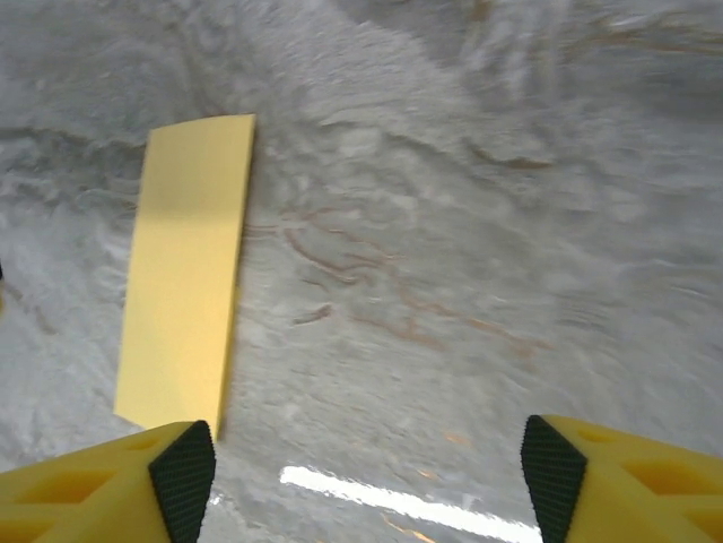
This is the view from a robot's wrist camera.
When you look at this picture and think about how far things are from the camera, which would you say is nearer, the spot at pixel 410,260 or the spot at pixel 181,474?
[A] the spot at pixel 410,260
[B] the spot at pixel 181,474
[B] the spot at pixel 181,474
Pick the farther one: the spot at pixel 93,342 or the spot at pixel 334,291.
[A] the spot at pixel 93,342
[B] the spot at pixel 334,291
[A] the spot at pixel 93,342
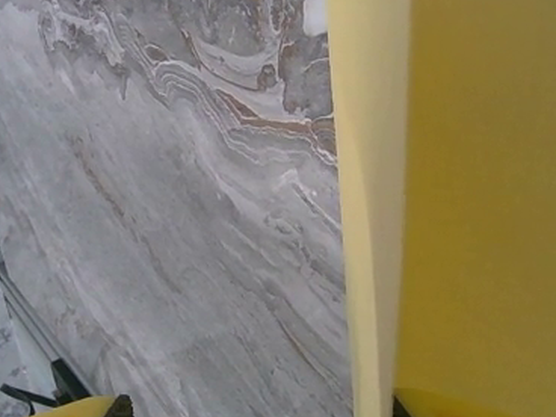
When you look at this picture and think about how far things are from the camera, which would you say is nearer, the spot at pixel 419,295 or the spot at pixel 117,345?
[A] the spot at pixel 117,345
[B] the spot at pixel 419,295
[B] the spot at pixel 419,295
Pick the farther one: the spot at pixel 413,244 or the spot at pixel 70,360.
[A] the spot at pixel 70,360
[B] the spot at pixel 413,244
[A] the spot at pixel 70,360
